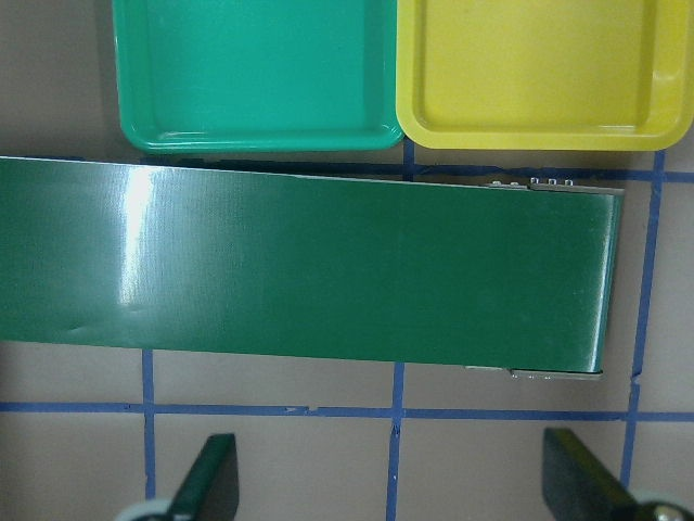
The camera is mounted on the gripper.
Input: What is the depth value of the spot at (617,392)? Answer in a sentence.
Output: In this image, the depth of the spot at (617,392) is roughly 50.3 centimetres.
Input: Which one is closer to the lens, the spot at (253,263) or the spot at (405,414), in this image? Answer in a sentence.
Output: Checking the spot at (253,263) against the spot at (405,414), the one with less depth is the spot at (253,263).
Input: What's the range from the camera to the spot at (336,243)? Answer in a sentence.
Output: By my estimate, the spot at (336,243) is 40.6 centimetres from the camera.
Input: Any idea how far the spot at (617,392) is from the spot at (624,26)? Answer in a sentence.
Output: As the crow flies, the spot at (617,392) to the spot at (624,26) is 34.6 centimetres.
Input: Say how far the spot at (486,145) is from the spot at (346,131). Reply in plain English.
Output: Straight-line distance, the spot at (486,145) to the spot at (346,131): 12.5 centimetres.
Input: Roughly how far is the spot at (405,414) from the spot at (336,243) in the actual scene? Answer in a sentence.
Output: From the spot at (405,414) to the spot at (336,243) it is 20.3 centimetres.
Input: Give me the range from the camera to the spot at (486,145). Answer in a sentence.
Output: From the viewpoint of this photo, the spot at (486,145) is 43.8 centimetres away.
